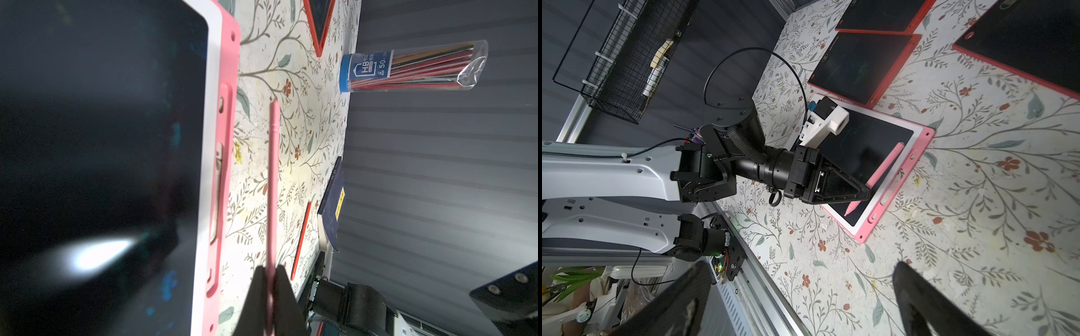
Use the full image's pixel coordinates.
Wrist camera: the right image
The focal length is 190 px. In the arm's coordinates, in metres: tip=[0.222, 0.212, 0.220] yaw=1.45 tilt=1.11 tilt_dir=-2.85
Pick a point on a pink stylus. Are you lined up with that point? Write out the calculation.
Pink stylus: at (880, 171)
Where the gripper would land if lowered straight down: (908, 274)
Error right in the image: about 0.000 m
Error up in the image: about 0.122 m
Image right, in the arm's axes = (cos(yaw), sin(yaw)) = (cos(1.45), sin(1.45)) = (0.121, 0.993)
Image up, in the arm's axes = (-sin(yaw), cos(yaw)) = (-0.993, 0.121)
Move = error right * image right + error up * image up = 0.000 * (0.121, 0.993) + 0.122 * (-0.993, 0.121) = (-0.121, 0.015) m
Goal = tip + move = (0.222, 0.212) + (-0.121, 0.015) = (0.101, 0.227) m
Distance to move = sqrt((-0.121)^2 + 0.015^2) = 0.122 m
Lined up (within 0.02 m)? 0.122 >= 0.02, so no
